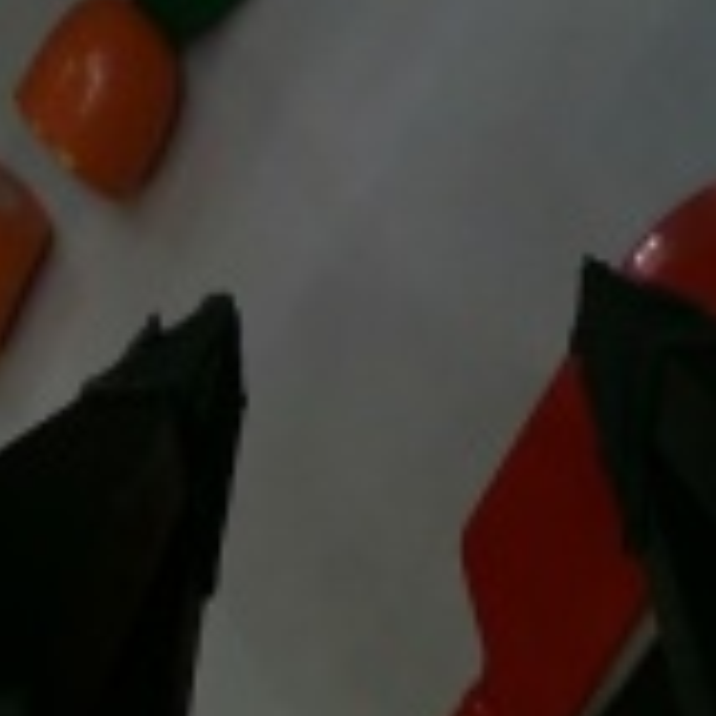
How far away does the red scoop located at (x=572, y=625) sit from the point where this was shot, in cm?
about 24 cm
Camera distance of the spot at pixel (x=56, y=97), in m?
about 0.28 m
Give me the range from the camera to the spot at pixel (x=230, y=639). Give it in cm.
about 28 cm
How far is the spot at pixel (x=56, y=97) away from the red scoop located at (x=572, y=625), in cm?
about 17 cm
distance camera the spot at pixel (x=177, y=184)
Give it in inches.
about 12 in
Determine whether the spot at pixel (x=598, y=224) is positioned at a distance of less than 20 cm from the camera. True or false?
false
